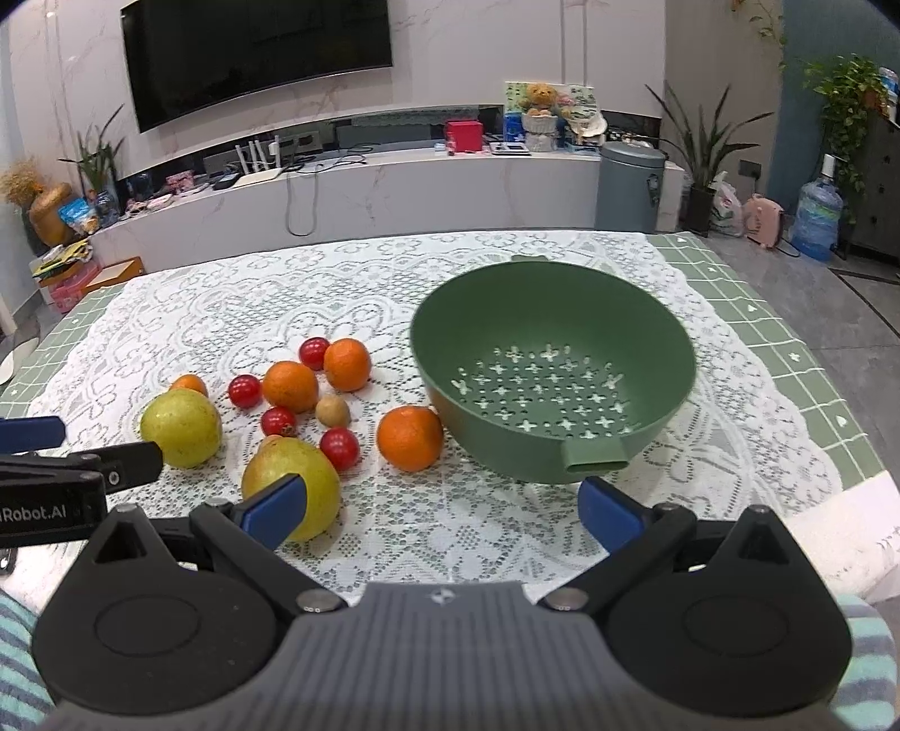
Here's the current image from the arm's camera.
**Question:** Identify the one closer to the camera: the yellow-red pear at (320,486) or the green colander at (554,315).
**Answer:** That would be the yellow-red pear.

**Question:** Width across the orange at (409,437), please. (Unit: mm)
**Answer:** Around 46 millimetres, I'd say.

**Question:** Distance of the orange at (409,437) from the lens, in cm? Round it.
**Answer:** That's 27 centimetres.

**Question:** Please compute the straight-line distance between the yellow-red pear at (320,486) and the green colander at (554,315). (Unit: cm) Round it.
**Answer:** I'd say 24 centimetres.

